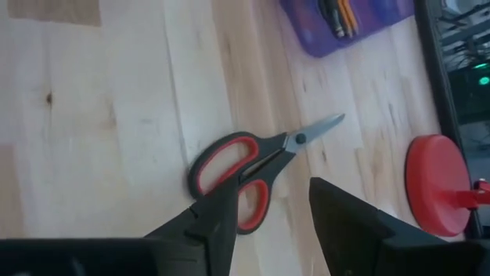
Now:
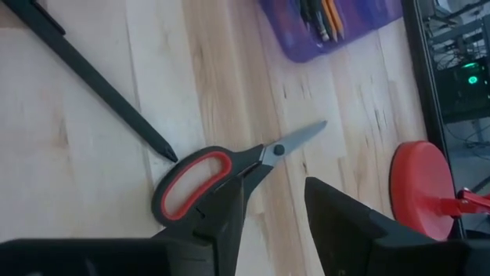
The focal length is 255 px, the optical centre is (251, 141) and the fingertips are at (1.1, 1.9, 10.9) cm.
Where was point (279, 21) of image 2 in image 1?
[299, 19]
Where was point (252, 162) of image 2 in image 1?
[276, 149]
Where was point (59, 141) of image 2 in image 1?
[109, 123]
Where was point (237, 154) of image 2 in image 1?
[263, 140]
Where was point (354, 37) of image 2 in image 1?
[368, 33]
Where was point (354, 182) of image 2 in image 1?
[370, 173]
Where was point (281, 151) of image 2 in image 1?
[303, 140]
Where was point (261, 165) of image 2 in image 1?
[284, 152]
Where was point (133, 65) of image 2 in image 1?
[169, 59]
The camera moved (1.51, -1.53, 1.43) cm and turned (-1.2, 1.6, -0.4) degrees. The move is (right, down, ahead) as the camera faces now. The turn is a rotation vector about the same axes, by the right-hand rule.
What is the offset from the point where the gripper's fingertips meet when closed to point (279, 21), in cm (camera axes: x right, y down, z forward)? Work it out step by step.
Same point in image 1: (299, 19)
Lens distortion: small
With the camera's turn undone = (299, 19) rotated by (1.2, -1.6, 0.4) degrees = (293, 13)
Parallax in x = 293 - 279 = 14 px
Pixels from centre = 293 - 251 = 42 px
Depth = (focal length · move right - pixels from centre · move ahead) / parallax = (255 · 1.51 - 42 · 1.43) / 14 = (385.05 - 60.06) / 14 = 324.99 / 14 = 23.2 cm
Right of the camera = (x - centre x) · depth / focal length = (279 - 251) · 23.2 / 255 = 2.5 cm
Down from the camera = (y - centre y) · depth / focal length = (21 - 141) · 23.2 / 255 = -10.9 cm
Offset = (right, down, depth) - fingertips = (2.5, -10.9, 23.2) - (1.1, 1.9, 10.9) = (1.4, -12.8, 12.3) cm
Between the fingers? no
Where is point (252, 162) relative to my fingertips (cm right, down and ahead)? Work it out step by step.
Same point in image 1: (276, 149)
Lens distortion: small
With the camera's turn undone = (276, 149) rotated by (1.2, -1.6, 0.4) degrees = (269, 144)
Parallax in y = 144 - 162 = -18 px
Pixels from centre = 144 - 141 = 3 px
Depth = (focal length · move down - pixels from centre · move ahead) / parallax = (255 · (-1.53) - 3 · 1.43) / (-18) = (-390.15 - 4.29) / (-18) = -394.44 / (-18) = 21.9 cm
Right of the camera = (x - centre x) · depth / focal length = (252 - 251) · 21.9 / 255 = 0.1 cm
Down from the camera = (y - centre y) · depth / focal length = (162 - 141) · 21.9 / 255 = 1.8 cm
Offset = (right, down, depth) - fingertips = (0.1, 1.8, 21.9) - (1.1, 1.9, 10.9) = (-1.0, -0.1, 11.0) cm
Between the fingers? no
